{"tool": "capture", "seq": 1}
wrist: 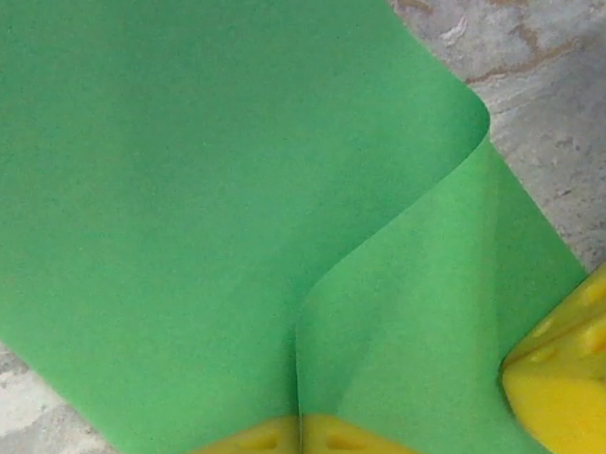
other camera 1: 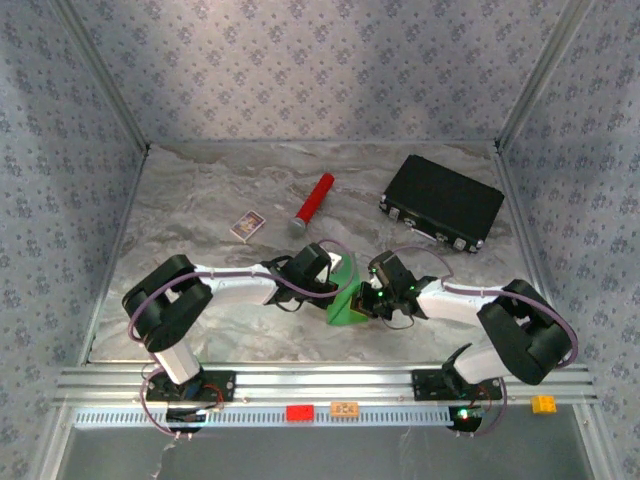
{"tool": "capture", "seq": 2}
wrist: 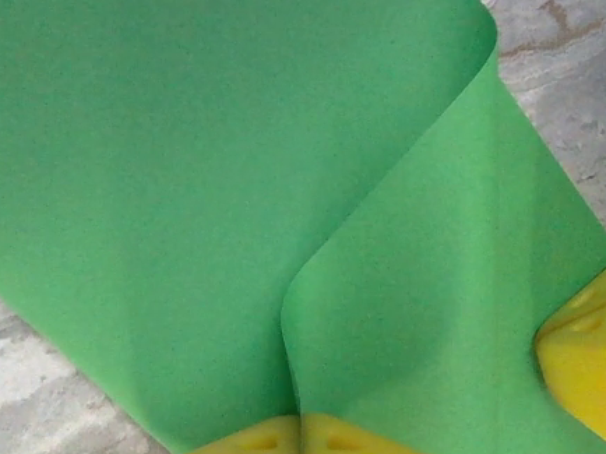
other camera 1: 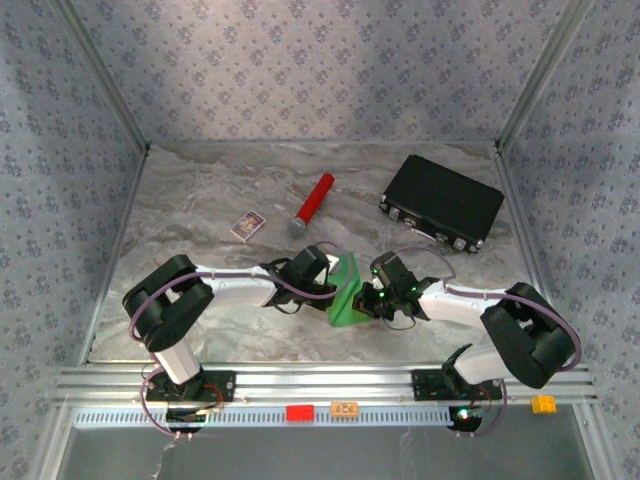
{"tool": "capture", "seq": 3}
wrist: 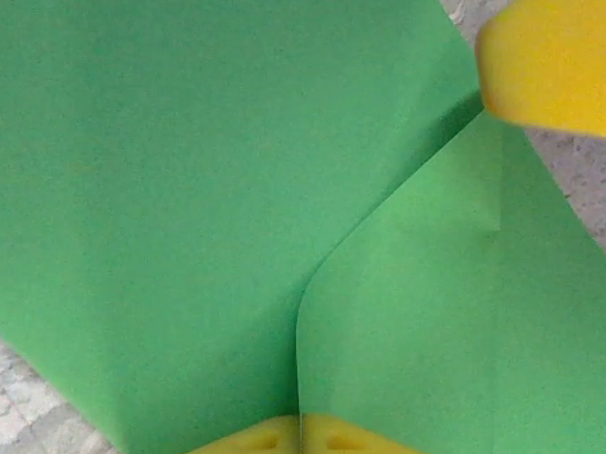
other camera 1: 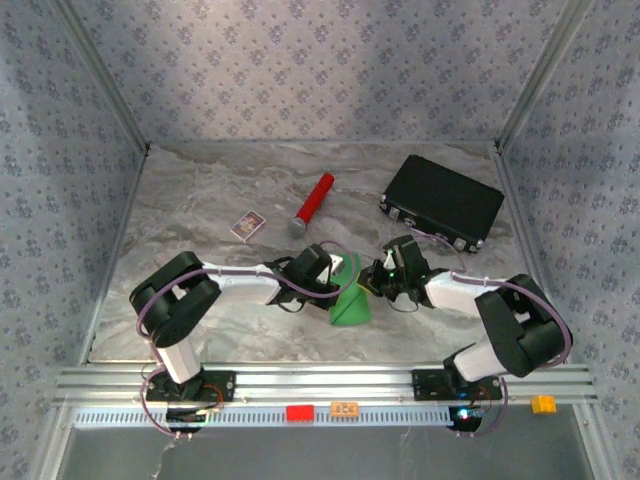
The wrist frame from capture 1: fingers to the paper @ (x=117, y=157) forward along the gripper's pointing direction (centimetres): 2
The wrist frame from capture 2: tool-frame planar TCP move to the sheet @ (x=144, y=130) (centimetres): 3 to the left; 5 up
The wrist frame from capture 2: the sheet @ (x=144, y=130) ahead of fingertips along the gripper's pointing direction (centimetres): 2
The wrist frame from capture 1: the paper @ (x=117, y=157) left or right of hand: left
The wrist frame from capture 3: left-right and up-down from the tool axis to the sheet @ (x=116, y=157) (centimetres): 3 to the left; 5 up
